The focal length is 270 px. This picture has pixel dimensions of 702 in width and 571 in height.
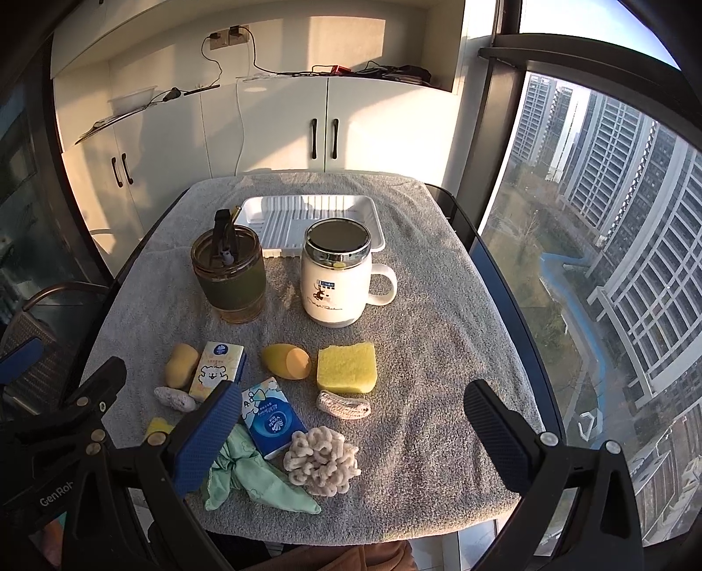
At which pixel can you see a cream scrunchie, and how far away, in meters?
(321, 460), 0.217 meters

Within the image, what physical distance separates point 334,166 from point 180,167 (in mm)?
527

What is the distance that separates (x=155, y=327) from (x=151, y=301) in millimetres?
65

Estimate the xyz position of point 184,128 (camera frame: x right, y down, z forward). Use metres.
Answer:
(-0.520, -0.550, 0.580)

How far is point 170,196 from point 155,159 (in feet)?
0.53

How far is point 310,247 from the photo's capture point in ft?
0.93

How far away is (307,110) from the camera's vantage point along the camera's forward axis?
0.61 metres

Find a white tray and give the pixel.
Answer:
(377, 229)

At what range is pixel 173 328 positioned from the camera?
330 millimetres

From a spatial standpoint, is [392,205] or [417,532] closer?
[417,532]

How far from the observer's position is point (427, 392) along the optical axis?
30.2 cm

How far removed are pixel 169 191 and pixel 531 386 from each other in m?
1.13

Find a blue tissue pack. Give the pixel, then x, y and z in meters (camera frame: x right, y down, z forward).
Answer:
(271, 417), at (-0.081, 0.112, 0.245)

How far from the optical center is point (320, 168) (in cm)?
76.0

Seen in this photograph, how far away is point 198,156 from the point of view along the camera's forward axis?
665mm

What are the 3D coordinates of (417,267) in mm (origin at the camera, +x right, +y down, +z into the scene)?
(112, -64, 448)

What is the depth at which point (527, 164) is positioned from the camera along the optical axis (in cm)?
68.3

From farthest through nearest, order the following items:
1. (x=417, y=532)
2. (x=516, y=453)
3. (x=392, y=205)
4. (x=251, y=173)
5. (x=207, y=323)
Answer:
1. (x=251, y=173)
2. (x=392, y=205)
3. (x=207, y=323)
4. (x=417, y=532)
5. (x=516, y=453)

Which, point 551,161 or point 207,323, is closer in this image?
point 207,323

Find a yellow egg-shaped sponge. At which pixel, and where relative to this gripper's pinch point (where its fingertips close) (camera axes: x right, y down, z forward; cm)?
[286, 360], offset (-7.1, 2.3, 14.9)

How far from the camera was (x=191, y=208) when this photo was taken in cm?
55.4
